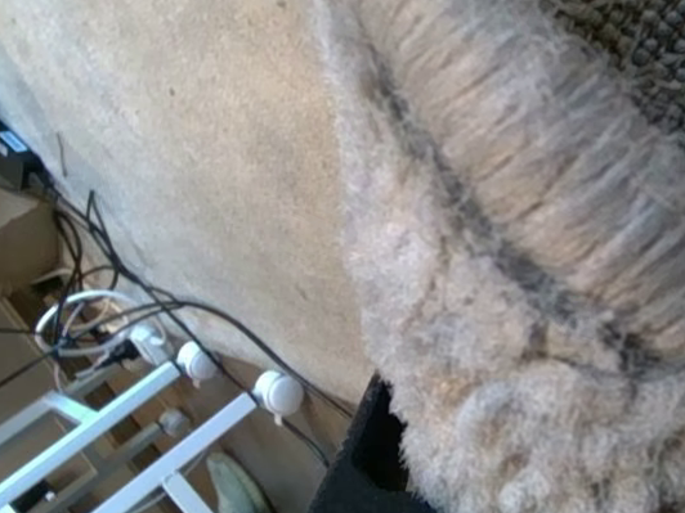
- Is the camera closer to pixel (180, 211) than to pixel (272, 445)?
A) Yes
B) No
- A
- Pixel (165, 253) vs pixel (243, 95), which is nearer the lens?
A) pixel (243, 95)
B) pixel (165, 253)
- A
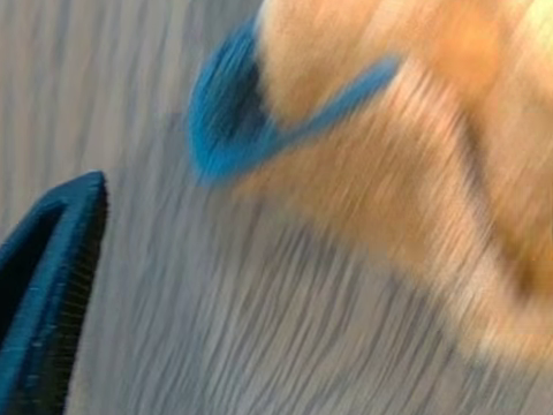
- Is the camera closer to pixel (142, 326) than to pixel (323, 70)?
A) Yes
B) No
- B
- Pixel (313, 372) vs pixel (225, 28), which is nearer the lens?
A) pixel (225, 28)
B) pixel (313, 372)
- A
